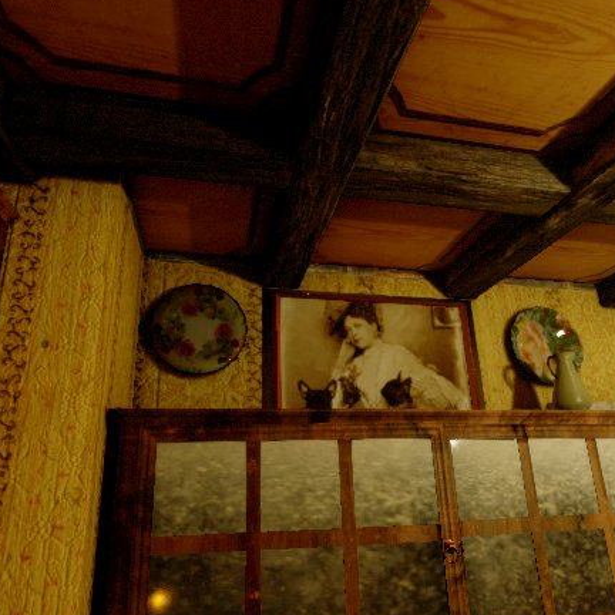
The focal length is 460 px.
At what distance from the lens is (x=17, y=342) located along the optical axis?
1117 millimetres

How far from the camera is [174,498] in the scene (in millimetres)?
1140

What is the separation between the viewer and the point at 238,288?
6.26ft

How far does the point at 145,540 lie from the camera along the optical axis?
1088mm

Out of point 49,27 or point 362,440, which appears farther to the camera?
point 362,440

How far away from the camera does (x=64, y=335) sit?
1.15m

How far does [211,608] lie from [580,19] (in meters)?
1.58

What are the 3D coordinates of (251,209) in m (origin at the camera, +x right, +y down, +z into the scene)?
(-0.20, -0.33, 1.64)

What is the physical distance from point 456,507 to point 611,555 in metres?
0.53

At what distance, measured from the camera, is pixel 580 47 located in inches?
43.3

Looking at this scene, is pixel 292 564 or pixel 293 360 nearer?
pixel 292 564

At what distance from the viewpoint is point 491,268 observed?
1.84m

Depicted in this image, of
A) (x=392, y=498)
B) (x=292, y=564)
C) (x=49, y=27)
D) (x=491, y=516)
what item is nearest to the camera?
(x=49, y=27)

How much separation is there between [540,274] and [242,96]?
1.65 metres

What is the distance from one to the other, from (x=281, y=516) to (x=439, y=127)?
3.74 ft

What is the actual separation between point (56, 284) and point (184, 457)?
56 cm

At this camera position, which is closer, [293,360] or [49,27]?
[49,27]

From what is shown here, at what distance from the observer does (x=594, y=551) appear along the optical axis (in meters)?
1.33

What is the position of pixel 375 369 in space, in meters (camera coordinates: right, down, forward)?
(0.28, 0.27, 1.89)

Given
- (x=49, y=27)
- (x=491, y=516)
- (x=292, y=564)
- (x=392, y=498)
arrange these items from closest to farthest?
(x=49, y=27), (x=292, y=564), (x=392, y=498), (x=491, y=516)

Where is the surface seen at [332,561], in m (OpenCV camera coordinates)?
(0.07, 0.67, 1.13)

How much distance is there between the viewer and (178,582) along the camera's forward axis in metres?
1.07

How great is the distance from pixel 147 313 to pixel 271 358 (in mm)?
512
